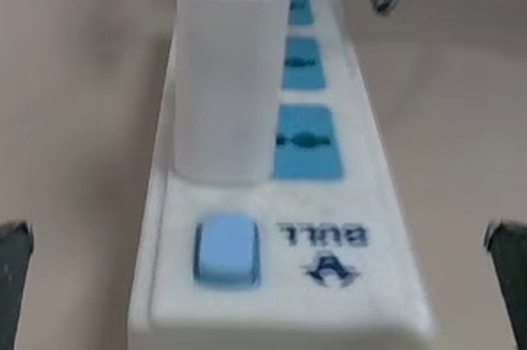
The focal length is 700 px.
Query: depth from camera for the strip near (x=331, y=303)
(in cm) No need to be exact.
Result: 13 cm
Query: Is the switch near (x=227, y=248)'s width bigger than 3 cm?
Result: No
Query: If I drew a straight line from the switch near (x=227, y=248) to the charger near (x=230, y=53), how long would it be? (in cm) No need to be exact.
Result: 4 cm
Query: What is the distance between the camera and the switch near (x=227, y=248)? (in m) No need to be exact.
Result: 0.14 m
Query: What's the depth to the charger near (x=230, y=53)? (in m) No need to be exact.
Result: 0.14 m
